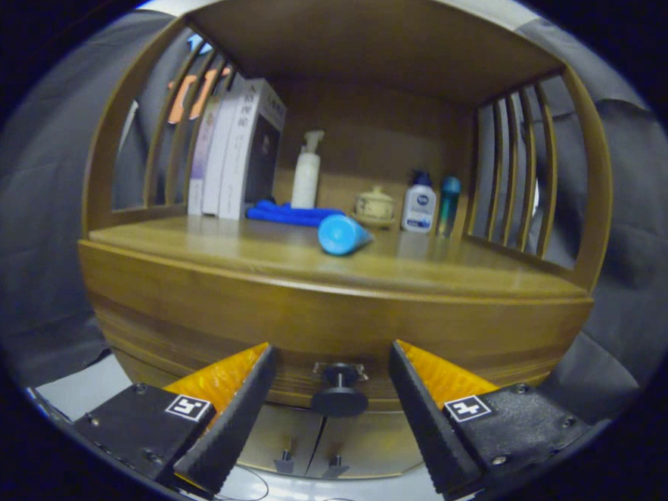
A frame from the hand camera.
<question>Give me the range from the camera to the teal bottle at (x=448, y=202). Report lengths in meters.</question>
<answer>0.450 m</answer>
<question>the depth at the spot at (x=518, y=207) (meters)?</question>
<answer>0.298 m</answer>
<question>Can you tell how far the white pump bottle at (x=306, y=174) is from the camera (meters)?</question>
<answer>0.426 m</answer>
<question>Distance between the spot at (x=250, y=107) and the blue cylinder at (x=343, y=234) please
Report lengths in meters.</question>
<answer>0.292 m</answer>
